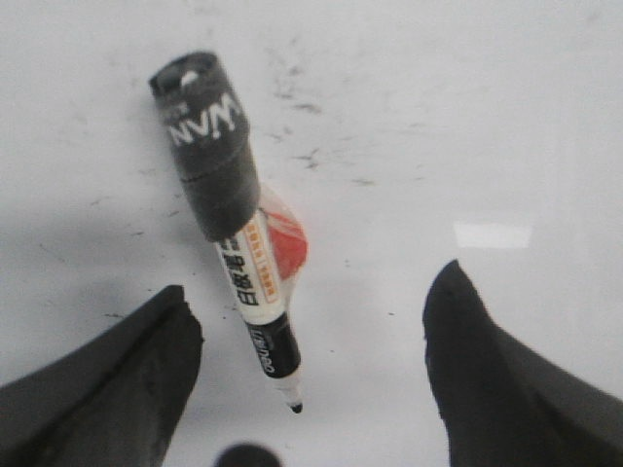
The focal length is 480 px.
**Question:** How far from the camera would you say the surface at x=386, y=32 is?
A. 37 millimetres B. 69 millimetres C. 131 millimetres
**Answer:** C

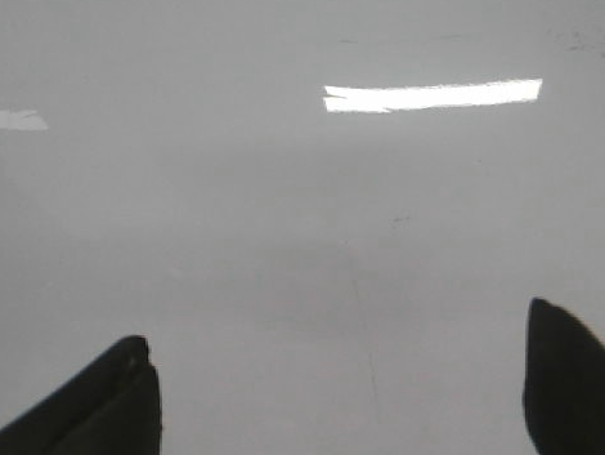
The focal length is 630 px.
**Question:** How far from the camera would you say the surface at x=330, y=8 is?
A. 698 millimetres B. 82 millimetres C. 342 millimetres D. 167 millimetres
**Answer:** C

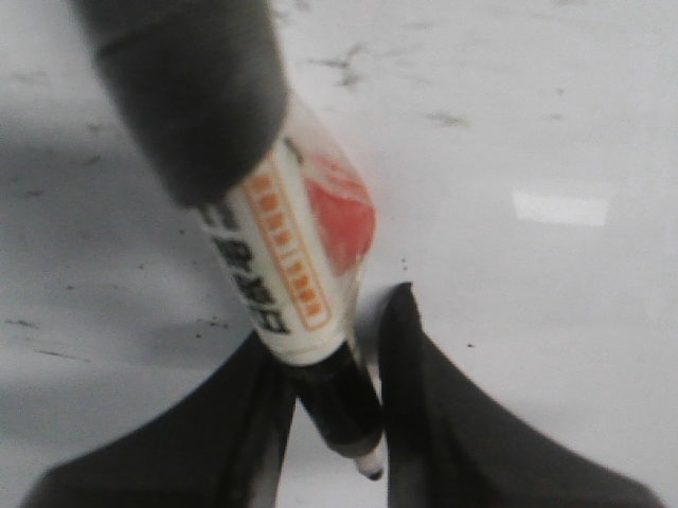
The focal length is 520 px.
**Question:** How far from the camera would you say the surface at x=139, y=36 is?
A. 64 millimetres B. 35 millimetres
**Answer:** A

